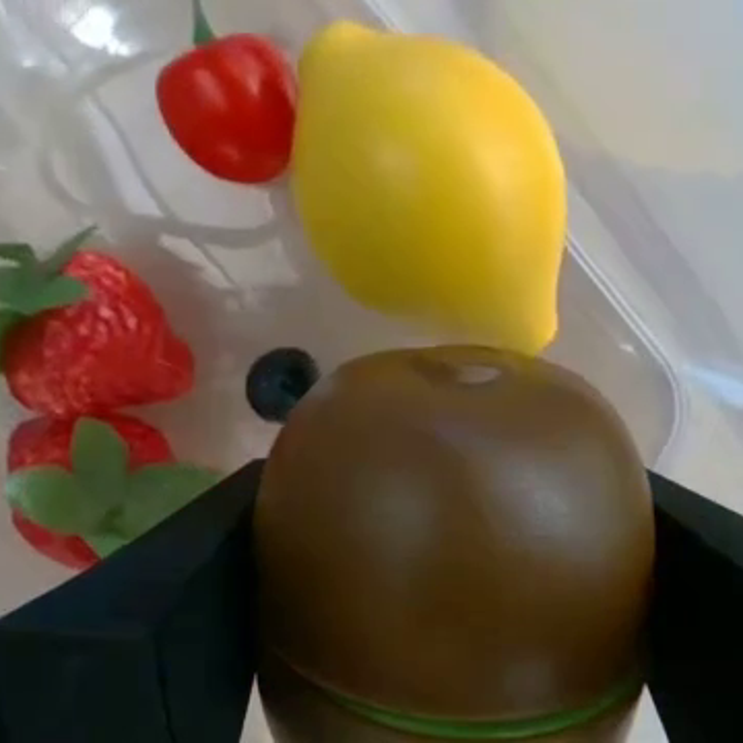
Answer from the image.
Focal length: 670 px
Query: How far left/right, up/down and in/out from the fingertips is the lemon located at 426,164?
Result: Left by 0.1 inches, up by 2.0 inches, forward by 0.5 inches
